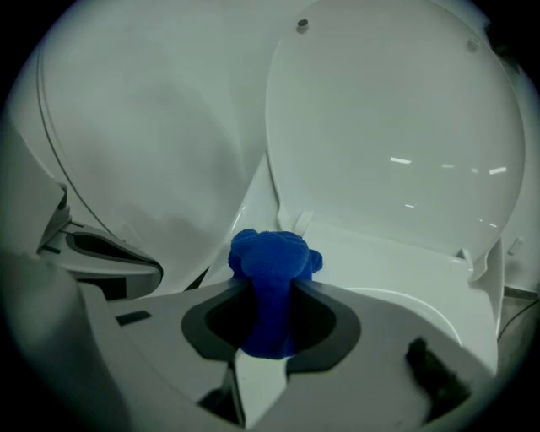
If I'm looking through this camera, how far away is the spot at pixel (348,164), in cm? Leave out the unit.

12.8

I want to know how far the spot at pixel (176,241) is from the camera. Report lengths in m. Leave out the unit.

0.423

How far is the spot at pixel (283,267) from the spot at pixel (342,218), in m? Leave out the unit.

0.111

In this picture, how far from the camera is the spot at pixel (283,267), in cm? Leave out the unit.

8.4

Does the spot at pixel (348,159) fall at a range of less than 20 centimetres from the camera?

Yes

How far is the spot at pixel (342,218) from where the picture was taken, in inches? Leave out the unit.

5.9

